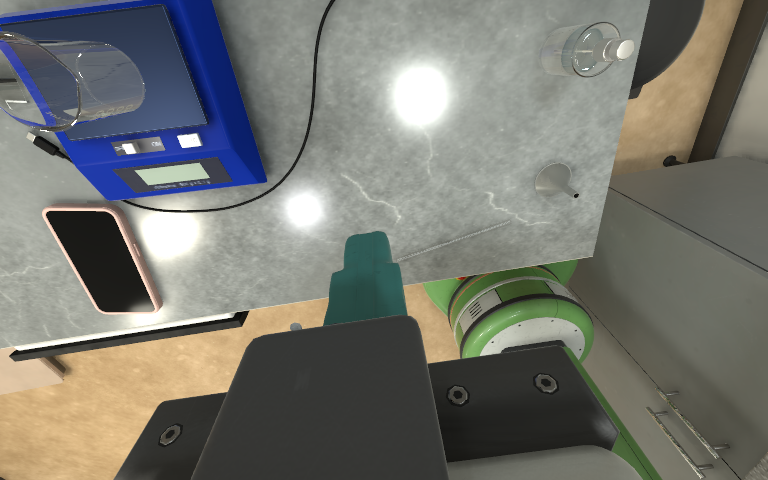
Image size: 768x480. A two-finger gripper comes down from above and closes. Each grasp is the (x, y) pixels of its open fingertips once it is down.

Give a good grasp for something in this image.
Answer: [[584, 89], [606, 8]]

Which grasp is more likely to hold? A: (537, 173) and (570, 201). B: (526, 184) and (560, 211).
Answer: A

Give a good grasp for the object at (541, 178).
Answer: [[555, 161], [561, 206]]

